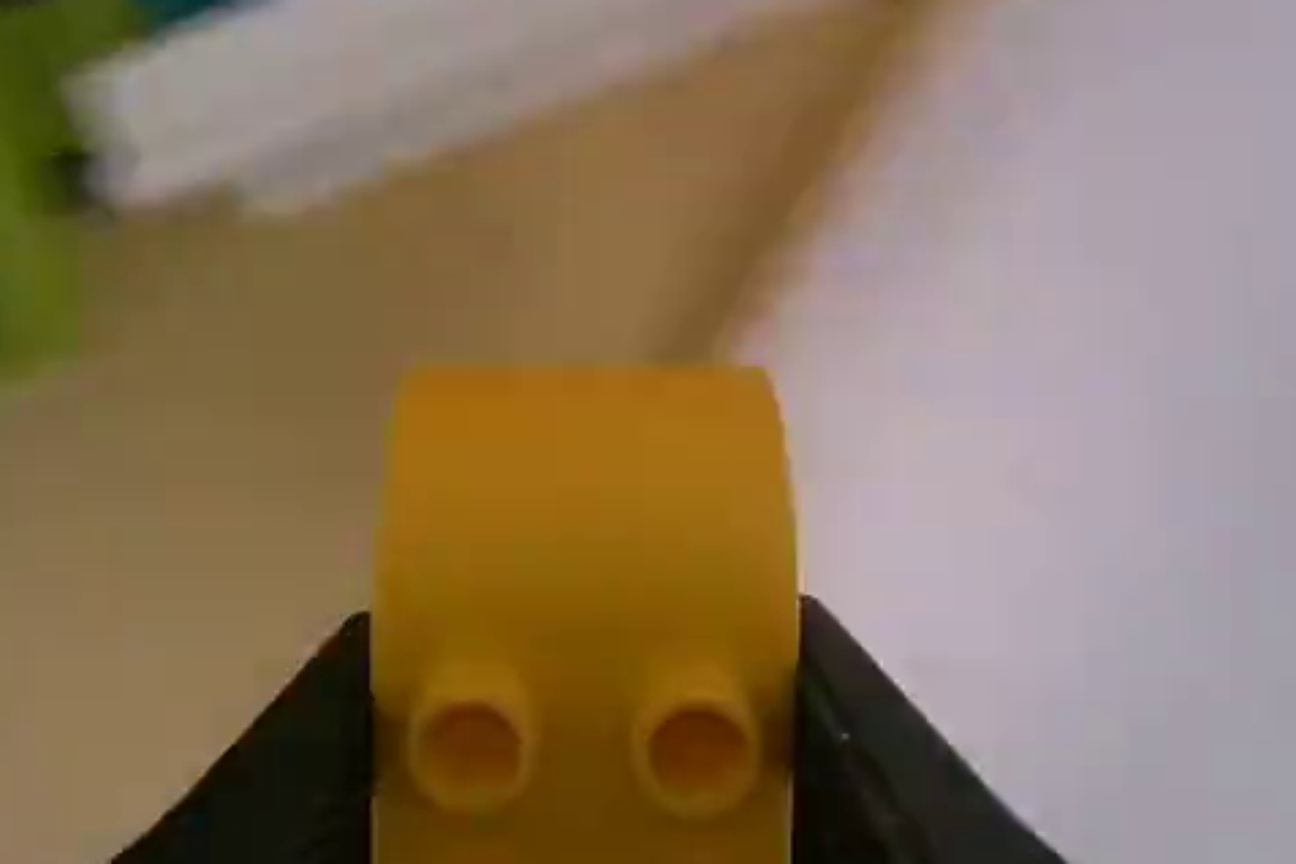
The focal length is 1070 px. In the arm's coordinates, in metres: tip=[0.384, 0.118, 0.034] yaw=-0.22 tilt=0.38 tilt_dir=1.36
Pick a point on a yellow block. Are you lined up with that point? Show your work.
Yellow block: at (585, 525)
Going straight down, the gripper lands at: (585, 661)
Gap right in the image ~ 0.000 m
Gap up in the image ~ 0.015 m
Image right, in the arm's axes = (cos(yaw), sin(yaw)) = (cos(-0.22), sin(-0.22)) = (0.976, -0.218)
Image up, in the arm's axes = (-sin(yaw), cos(yaw)) = (0.218, 0.976)
Move = gap right * image right + gap up * image up = 0.000 * (0.976, -0.218) + 0.015 * (0.218, 0.976) = (0.003, 0.015) m
Goal = tip + move = (0.384, 0.118) + (0.003, 0.015) = (0.387, 0.133) m
Distance to move = sqrt(0.003**2 + 0.015**2) = 0.015 m
Lined up (within 0.02 m)? 0.015 < 0.02, so yes
